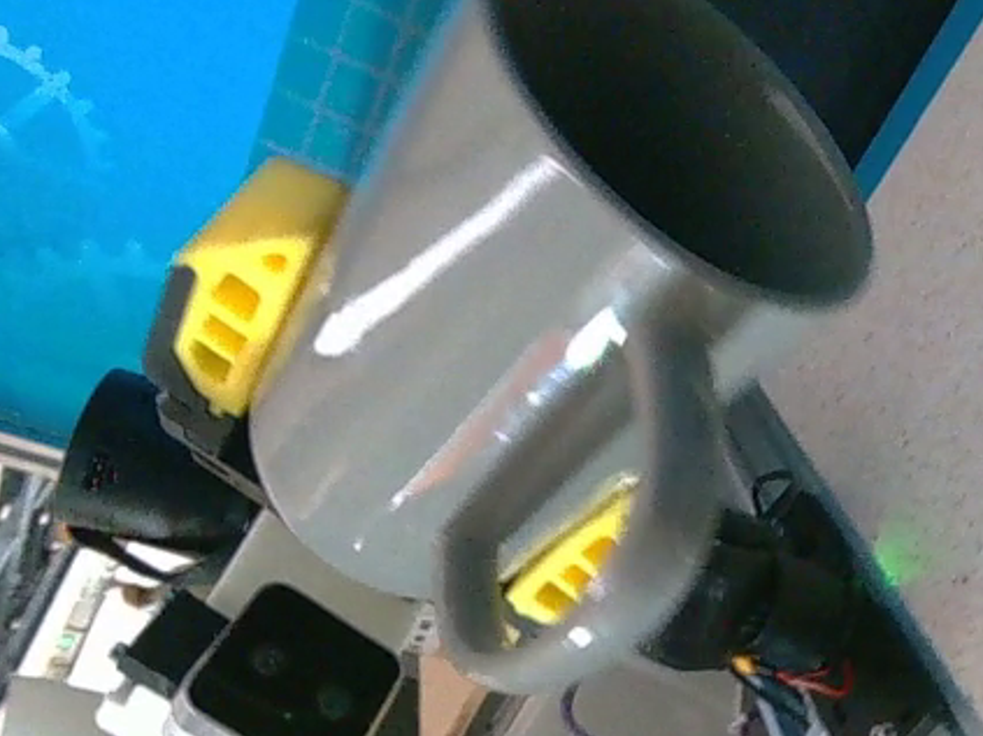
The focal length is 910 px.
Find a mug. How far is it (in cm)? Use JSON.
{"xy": [603, 212], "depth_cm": 12.2}
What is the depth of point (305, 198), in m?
0.18
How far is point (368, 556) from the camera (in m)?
0.19
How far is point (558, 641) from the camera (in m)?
0.14
